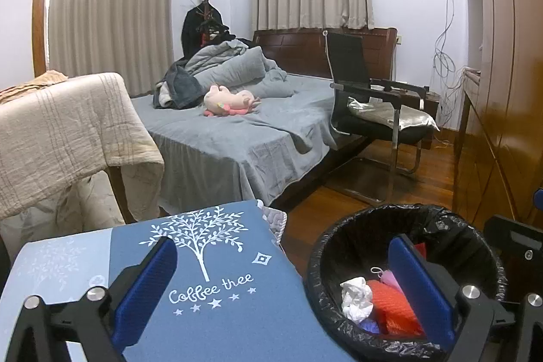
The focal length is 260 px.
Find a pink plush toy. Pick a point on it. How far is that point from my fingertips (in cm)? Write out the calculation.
Where the fingertips would meet: at (282, 230), depth ≈ 13.1 cm
Pink plush toy: at (226, 100), depth ≈ 134.6 cm
Ahead = object depth − fingertip depth = 134.6 − 13.1 = 121.5 cm
Right of the fingertips ≈ -29.5 cm
Down from the fingertips ≈ -35.6 cm
Total distance = √(ahead² + right² + down²) = √(121.5² + (-29.5)² + (-35.6)²) = 130.0 cm
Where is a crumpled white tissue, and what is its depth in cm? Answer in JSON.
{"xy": [355, 298], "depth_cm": 38.4}
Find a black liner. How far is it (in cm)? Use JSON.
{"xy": [454, 225], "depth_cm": 42.2}
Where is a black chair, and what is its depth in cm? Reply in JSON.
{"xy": [348, 60], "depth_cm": 145.2}
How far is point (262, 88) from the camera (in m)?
1.753
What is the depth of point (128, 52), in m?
2.238
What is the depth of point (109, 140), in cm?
65.0
